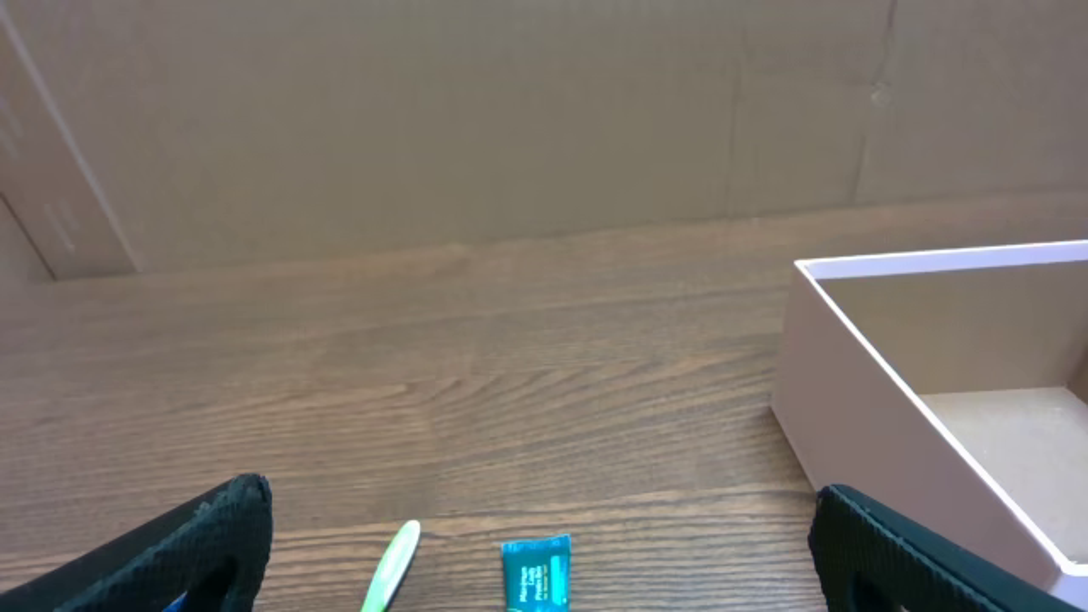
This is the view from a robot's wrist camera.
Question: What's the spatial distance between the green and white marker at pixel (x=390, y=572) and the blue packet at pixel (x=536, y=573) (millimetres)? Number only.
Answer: 71

